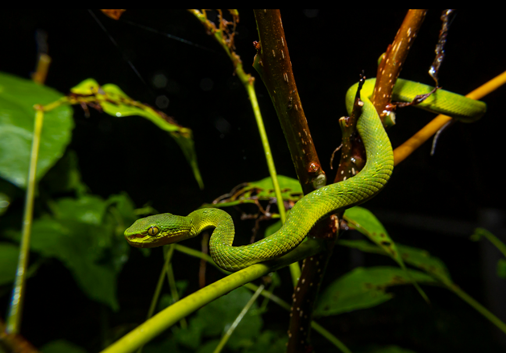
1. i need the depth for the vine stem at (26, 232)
16.7 cm
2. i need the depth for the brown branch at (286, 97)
15.1 cm
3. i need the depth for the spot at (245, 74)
22.1 cm
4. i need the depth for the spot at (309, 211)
17.7 cm
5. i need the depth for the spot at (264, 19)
14.2 cm
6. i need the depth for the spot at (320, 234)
18.2 cm
